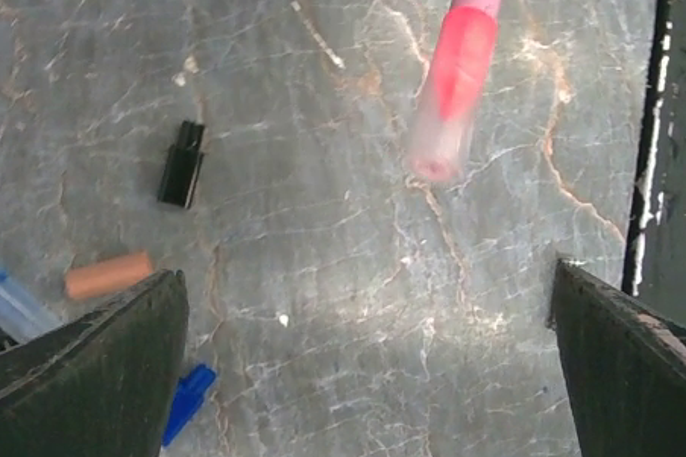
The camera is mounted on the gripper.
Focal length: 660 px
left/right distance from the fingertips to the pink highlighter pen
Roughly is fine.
Best guess: 2cm to the right.
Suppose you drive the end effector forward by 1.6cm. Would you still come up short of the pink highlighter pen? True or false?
True
